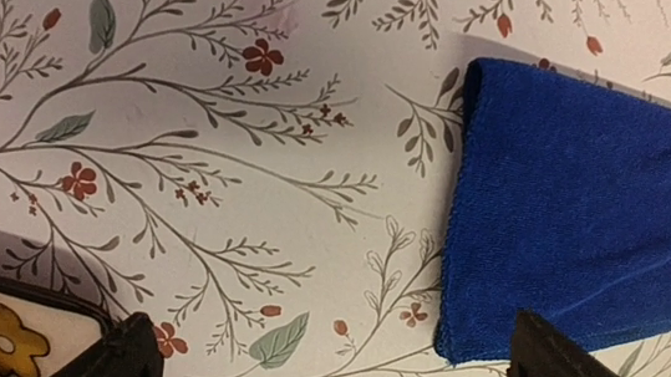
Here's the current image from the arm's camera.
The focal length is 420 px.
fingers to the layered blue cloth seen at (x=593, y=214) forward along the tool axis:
0.084 m
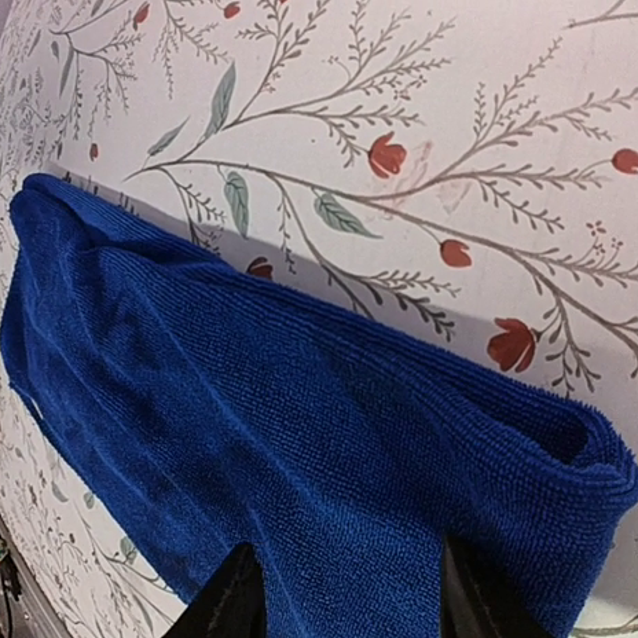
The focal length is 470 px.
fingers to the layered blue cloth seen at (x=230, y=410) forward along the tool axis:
0.042 m
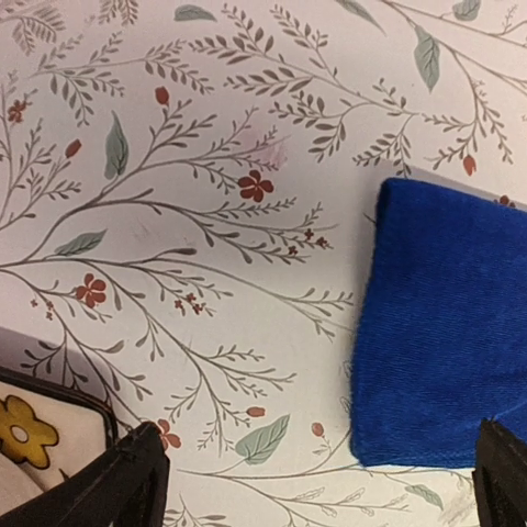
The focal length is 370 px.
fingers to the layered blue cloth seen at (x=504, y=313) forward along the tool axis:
0.084 m
